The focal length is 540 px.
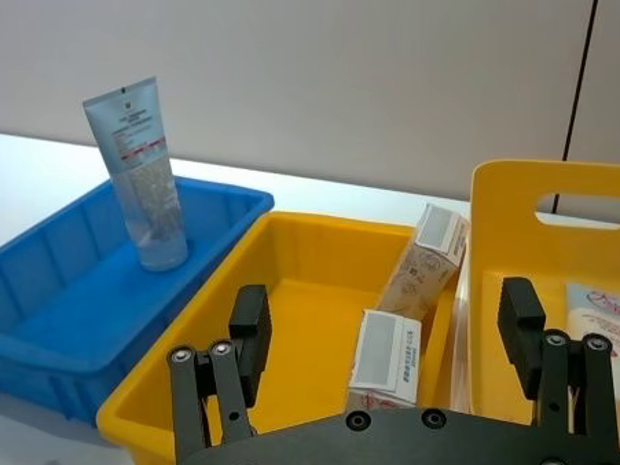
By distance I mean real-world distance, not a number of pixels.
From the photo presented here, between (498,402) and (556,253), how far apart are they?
5.89 inches

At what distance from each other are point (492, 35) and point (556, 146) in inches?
4.91

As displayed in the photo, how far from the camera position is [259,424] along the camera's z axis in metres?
0.364

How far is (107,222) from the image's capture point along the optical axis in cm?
53.2

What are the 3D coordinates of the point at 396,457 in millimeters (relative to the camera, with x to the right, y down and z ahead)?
(18, 46, 110)

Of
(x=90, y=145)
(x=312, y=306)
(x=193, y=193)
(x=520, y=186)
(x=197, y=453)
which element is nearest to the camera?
(x=197, y=453)

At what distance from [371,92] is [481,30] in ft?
0.423

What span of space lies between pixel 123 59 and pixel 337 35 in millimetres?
285

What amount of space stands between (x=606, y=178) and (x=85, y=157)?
2.096ft

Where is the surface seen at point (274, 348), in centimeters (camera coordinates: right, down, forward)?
(-2.7, 9.0, 42.2)

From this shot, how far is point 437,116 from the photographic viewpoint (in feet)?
1.796

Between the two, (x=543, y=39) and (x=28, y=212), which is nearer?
(x=543, y=39)

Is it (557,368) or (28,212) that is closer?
(557,368)

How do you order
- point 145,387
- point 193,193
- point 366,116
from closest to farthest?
point 145,387
point 193,193
point 366,116

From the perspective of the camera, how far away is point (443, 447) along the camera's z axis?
0.361 ft

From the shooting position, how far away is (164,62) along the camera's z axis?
656 millimetres

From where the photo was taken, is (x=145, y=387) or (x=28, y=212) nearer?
(x=145, y=387)

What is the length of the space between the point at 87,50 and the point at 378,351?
1.936 ft

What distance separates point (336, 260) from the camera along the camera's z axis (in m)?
0.460

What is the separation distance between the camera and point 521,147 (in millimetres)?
526

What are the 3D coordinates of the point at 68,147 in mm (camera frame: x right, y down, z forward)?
(-331, -117, 777)

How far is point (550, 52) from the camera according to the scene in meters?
0.468

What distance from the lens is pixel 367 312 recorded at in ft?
0.974
